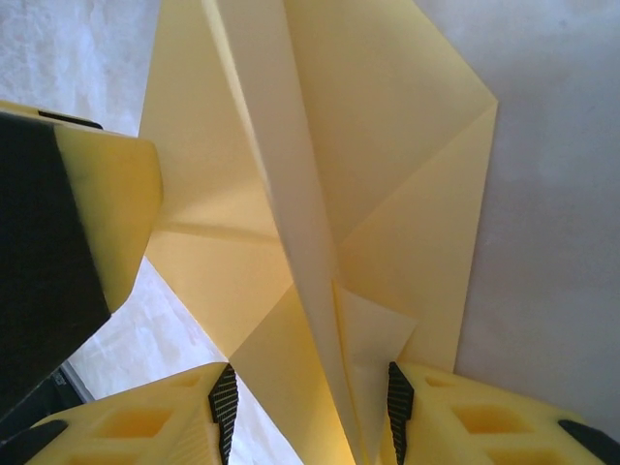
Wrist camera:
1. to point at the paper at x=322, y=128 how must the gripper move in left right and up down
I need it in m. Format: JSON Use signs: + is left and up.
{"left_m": -0.003, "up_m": 0.054}
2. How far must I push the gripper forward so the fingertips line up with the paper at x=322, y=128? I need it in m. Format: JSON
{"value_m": 0.035}
